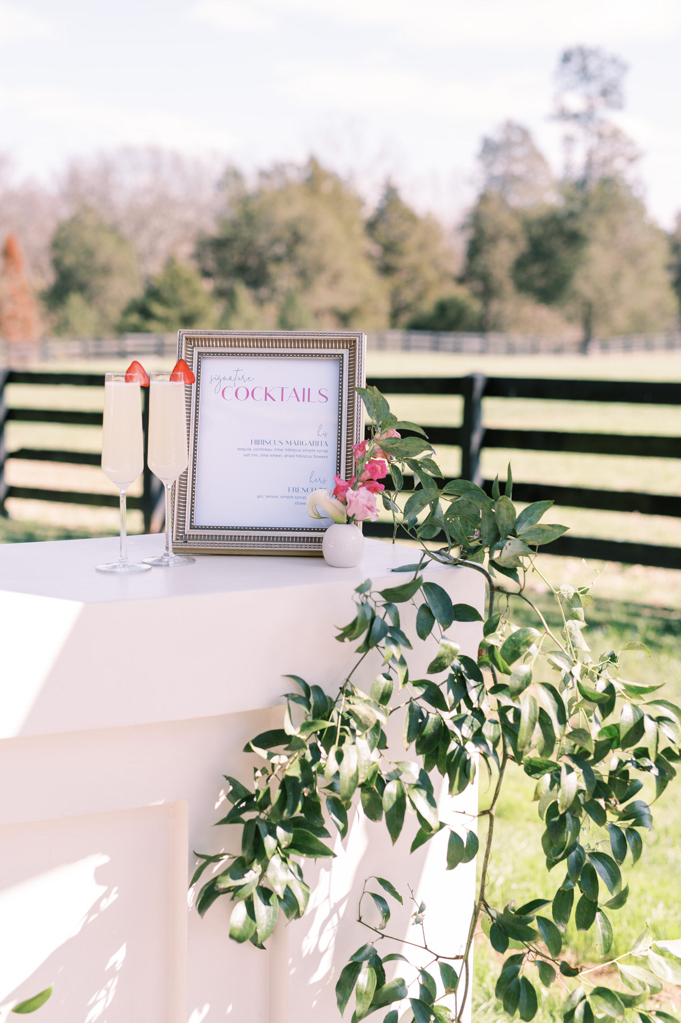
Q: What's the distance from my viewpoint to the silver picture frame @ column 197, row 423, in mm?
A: 1748 mm
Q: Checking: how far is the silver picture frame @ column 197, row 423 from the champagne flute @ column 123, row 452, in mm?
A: 157 mm
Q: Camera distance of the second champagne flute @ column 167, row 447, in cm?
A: 163.8 cm
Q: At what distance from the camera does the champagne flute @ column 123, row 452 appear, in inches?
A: 63.6 in
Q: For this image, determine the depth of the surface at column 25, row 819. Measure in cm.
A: 146.9 cm
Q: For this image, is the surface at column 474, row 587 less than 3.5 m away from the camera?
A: yes
